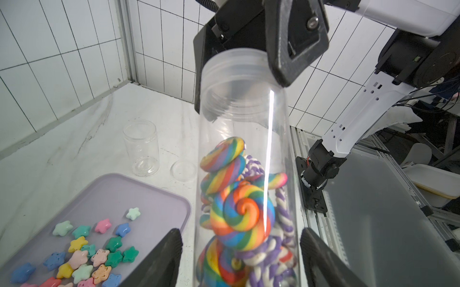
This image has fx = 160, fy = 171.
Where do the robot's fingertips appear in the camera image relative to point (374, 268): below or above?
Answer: above
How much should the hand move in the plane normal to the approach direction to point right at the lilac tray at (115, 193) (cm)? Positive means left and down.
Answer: [26.2, 15.7]
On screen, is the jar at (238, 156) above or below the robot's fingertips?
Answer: above
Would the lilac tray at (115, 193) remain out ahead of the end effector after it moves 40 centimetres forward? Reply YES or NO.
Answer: NO
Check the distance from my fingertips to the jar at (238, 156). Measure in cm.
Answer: 5.0
